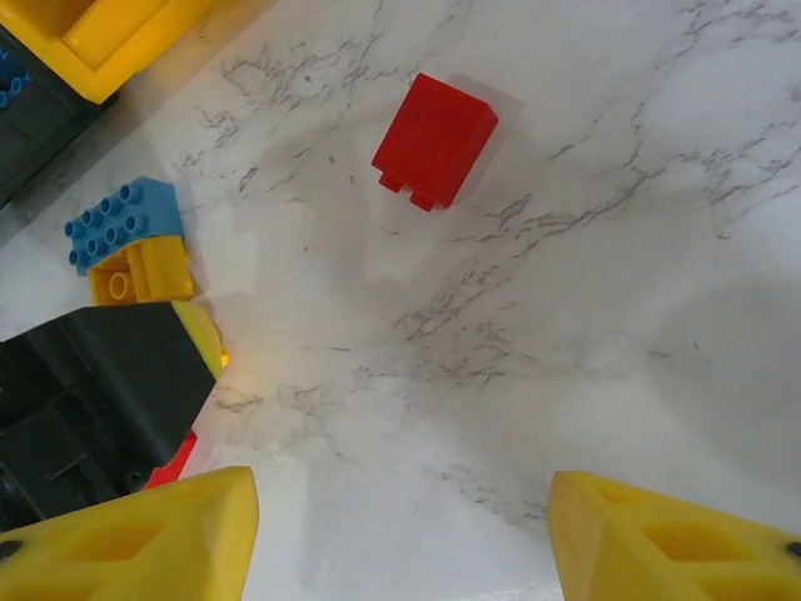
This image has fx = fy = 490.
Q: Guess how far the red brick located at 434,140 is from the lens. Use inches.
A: 7.0
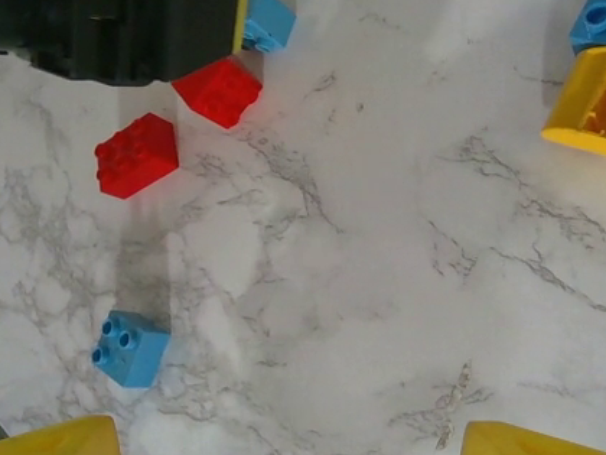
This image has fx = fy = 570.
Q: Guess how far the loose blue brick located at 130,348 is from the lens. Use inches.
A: 11.6
